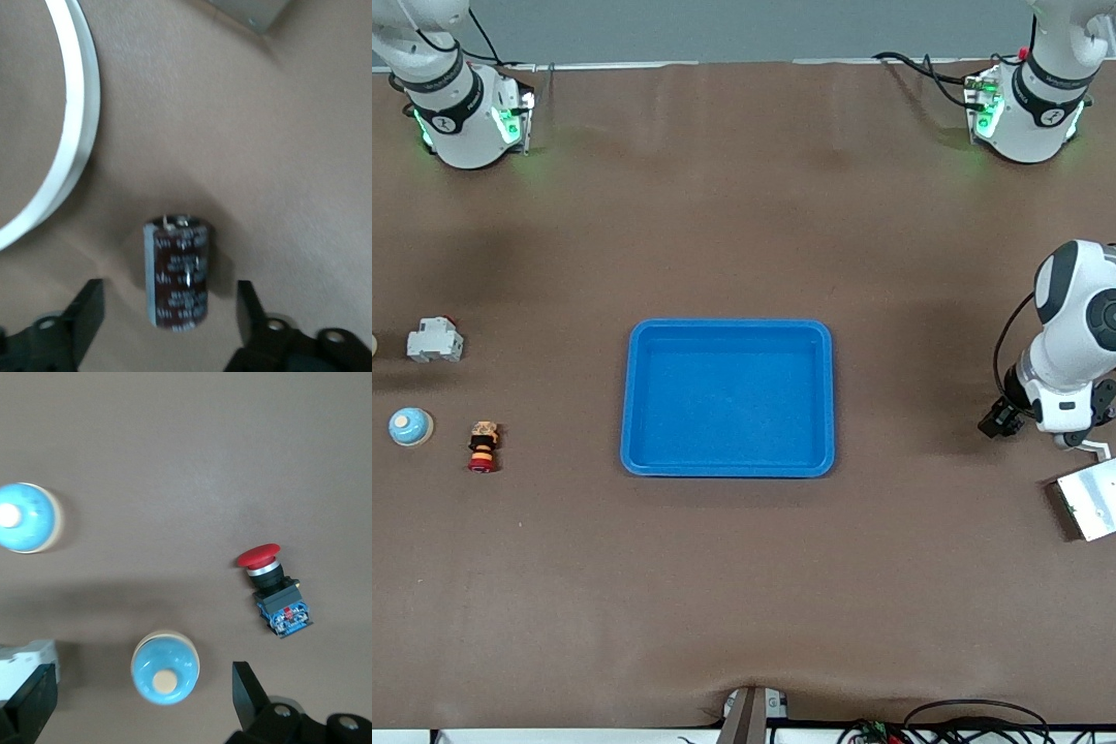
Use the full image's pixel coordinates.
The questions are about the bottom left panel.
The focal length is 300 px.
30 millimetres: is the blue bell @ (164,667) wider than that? yes
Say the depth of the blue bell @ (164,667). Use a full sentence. The z-distance from the camera to the blue bell @ (164,667) is 254 millimetres.
